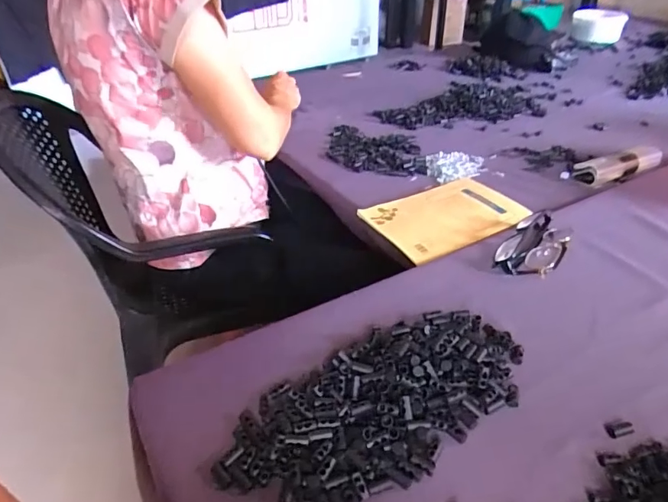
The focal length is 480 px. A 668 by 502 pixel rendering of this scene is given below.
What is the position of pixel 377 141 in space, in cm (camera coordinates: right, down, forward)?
(8.3, -20.8, 91.0)

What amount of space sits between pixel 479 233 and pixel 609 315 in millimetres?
196

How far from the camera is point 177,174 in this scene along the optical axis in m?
0.74

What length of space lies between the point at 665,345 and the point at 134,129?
0.71 meters

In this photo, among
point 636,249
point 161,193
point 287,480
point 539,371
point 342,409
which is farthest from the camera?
point 161,193

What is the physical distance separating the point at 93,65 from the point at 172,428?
52.9 cm

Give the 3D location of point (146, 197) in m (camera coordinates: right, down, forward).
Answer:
(-0.295, -0.085, 0.747)

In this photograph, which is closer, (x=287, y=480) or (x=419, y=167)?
(x=287, y=480)

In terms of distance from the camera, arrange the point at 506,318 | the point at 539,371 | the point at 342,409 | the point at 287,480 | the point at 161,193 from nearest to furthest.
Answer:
the point at 287,480 → the point at 342,409 → the point at 539,371 → the point at 506,318 → the point at 161,193

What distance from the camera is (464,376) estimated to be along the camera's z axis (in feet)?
1.34

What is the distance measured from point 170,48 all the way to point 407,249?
1.363 feet

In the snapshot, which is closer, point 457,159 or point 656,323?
point 656,323

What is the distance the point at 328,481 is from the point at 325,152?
25.66 inches

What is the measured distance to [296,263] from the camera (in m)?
0.83

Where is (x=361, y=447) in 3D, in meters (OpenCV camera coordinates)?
(0.021, 0.146, 0.355)

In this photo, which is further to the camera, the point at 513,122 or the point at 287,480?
the point at 513,122

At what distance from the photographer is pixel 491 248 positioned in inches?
23.29

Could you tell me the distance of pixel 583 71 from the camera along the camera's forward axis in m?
1.33

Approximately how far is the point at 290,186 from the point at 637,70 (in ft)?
3.84

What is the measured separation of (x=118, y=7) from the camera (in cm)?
62.2

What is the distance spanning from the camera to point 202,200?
760 mm

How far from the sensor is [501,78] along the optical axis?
4.346 feet

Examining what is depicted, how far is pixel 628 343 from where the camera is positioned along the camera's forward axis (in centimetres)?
46.1
